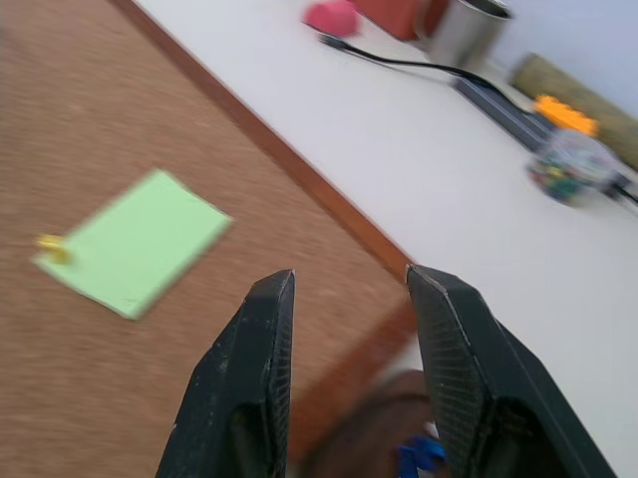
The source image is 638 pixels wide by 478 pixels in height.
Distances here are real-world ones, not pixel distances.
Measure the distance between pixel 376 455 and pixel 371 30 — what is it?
0.455 meters

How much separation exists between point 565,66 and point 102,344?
0.554 metres

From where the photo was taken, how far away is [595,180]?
321mm

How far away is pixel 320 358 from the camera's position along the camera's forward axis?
17.9 centimetres

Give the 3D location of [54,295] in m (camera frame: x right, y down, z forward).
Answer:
(-0.109, 0.023, 0.164)

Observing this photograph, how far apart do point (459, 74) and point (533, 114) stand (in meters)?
0.091

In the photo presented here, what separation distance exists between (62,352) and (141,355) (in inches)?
1.14

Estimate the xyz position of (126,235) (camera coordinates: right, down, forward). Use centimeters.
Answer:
(-9.1, -0.2, 19.1)

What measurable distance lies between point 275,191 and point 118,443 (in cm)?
14.9

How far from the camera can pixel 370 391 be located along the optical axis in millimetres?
175

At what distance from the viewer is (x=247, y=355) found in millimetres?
66

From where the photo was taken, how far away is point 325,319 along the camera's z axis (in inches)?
7.59

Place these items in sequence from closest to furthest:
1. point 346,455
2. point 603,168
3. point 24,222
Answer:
1. point 346,455
2. point 24,222
3. point 603,168

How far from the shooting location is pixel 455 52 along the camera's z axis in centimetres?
43.8

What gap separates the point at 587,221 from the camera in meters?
0.333

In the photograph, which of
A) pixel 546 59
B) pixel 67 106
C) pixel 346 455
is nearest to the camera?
pixel 346 455

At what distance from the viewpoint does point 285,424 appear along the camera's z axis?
7.3 centimetres

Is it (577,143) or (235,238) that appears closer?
(235,238)

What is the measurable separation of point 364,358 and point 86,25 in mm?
312

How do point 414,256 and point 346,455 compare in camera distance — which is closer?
point 346,455

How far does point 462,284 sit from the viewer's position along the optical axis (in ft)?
0.264

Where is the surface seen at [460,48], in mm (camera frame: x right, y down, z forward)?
(163, -214, 433)

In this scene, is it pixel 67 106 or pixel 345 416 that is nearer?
pixel 345 416
